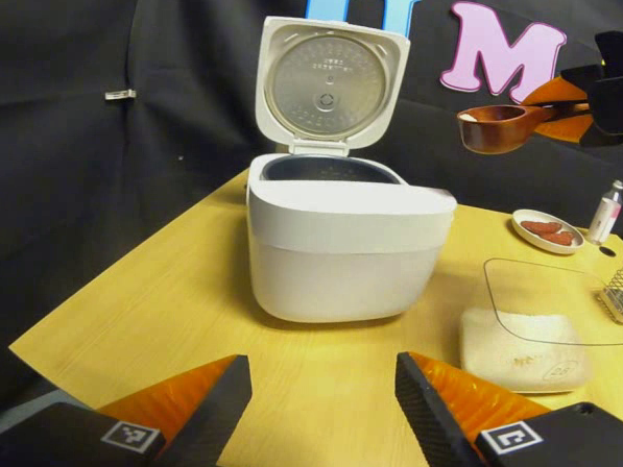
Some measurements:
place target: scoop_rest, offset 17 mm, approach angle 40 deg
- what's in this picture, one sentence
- A wrist-camera view of an open white rice cooker on a yellow table, with a second gripper holding a brown scoop off to the right.
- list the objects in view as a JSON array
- ["rice cooker", "table", "brown scoop", "plate with reddish food", "small bottle", "white pad-like object", "thin wire or clear sheet outline", "metal mesh item", "pink letter M", "blue letter", "dark backdrop", "gripper fingers"]
- How far off is the spot at column 192, row 59 from whoever took this picture? (in centimeters) Reply in plain English.
- 79.0 cm.
- Report the depth value at the spot at column 153, row 254. (in centimeters) Reply in plain English.
- Its depth is about 49.2 cm.
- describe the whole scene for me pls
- An open white rice cooker sits on a light yellow wooden table against a dark cloth backdrop with colorful letters on it. On the right, another gripper holds a brown ladle-like scoop, with a plate of reddish food, a small bottle and a white pad-like object on the table nearby. Black and orange gripper fingers with square markers show at the bottom edge.
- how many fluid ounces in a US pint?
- 16 fluid ounces
- I need to know which of the white rice cooker located at column 343, row 244 and the small bottle located at column 604, row 211 is farther from the camera. Reply in plain English.
- The small bottle is the more distant one.
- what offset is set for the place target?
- The offset for scoop_rest is 17 mm.
